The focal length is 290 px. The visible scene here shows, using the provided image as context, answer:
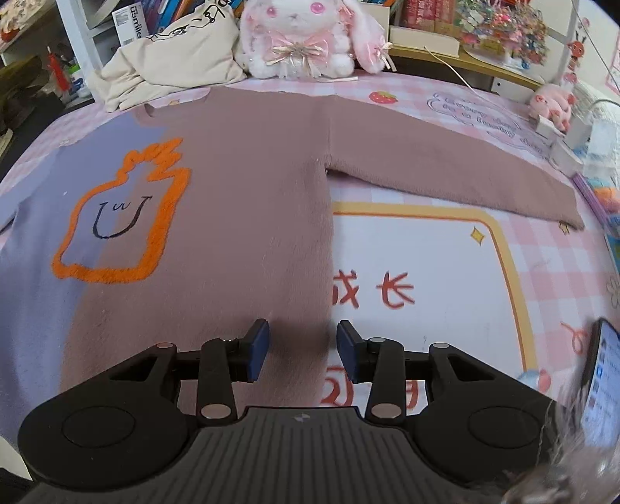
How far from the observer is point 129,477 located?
0.033 metres

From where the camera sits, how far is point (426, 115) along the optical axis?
30.0 cm

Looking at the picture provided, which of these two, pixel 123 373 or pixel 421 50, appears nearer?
pixel 123 373

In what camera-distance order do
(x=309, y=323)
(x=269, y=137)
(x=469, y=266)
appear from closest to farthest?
(x=309, y=323) → (x=469, y=266) → (x=269, y=137)

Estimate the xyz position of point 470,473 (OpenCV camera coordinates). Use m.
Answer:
(0.030, 0.038, 0.034)

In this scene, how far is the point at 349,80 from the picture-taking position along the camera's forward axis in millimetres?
355

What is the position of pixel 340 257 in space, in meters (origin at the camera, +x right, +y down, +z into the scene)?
(0.027, -0.001, 0.197)

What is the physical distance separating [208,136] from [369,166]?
0.172 metres

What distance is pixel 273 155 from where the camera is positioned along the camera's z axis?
252 millimetres

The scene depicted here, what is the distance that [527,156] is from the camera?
0.260m

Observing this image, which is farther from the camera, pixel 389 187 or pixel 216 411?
pixel 389 187

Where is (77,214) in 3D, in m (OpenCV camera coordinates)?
(-0.233, -0.046, 0.236)

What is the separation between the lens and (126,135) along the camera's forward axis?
0.307 m

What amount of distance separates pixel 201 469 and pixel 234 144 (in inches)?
10.95

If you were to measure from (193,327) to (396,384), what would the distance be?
0.440 ft

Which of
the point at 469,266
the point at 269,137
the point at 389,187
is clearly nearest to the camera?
the point at 469,266

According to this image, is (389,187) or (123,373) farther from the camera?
(389,187)

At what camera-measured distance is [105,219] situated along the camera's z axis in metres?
0.226

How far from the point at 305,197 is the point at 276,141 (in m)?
0.085

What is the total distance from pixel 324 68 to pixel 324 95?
5.6 centimetres

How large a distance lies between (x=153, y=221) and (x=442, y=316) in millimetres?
229

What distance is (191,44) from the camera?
0.360 meters

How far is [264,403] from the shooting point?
0.129 m
